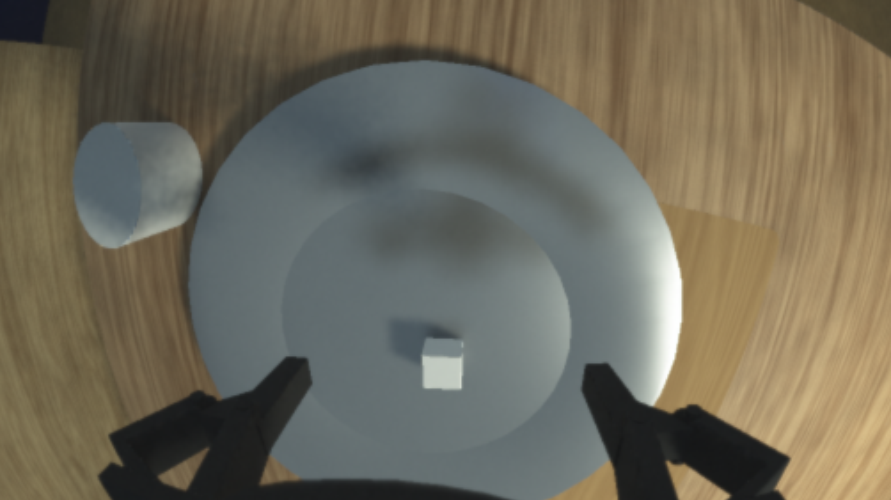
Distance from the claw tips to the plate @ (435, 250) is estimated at 7.3 cm.
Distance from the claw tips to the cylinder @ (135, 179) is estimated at 14.9 cm.
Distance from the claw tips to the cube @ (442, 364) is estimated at 5.9 cm.
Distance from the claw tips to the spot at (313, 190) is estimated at 10.2 cm.
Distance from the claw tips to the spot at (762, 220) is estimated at 18.0 cm.
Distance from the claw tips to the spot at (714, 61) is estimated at 18.4 cm.
